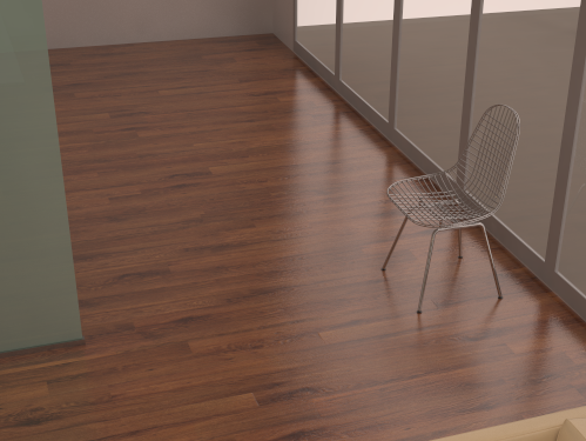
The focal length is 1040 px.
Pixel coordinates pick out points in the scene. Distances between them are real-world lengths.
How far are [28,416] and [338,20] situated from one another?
4.22 metres

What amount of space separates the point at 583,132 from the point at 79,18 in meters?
5.09

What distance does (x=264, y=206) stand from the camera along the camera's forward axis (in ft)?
19.7

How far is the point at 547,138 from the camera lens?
16.4 feet

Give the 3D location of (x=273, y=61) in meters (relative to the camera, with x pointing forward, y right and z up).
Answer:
(8.44, -0.15, 1.26)

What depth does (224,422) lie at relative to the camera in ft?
13.7

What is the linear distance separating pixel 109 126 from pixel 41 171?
2843mm

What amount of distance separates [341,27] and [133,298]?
10.5 ft

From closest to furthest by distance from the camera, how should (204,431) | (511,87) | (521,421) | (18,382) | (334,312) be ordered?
(521,421)
(204,431)
(18,382)
(334,312)
(511,87)

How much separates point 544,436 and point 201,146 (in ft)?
14.2

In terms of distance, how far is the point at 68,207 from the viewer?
19.6ft

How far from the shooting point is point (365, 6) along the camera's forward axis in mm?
7021

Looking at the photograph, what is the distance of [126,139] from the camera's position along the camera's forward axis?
6.91 metres

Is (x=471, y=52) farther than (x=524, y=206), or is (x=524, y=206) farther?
(x=471, y=52)

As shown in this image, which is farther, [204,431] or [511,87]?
[511,87]

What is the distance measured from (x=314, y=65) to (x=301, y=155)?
5.52 feet

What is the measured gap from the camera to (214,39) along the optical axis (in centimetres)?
897

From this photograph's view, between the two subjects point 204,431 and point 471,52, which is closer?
point 204,431

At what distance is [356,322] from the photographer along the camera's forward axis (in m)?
4.86

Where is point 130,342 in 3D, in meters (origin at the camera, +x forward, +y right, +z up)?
(4.71, -0.73, -0.55)

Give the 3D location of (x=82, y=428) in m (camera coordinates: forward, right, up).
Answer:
(4.14, -0.83, -0.83)

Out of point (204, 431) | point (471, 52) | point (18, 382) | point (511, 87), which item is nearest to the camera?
point (204, 431)

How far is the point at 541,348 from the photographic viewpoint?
4655mm
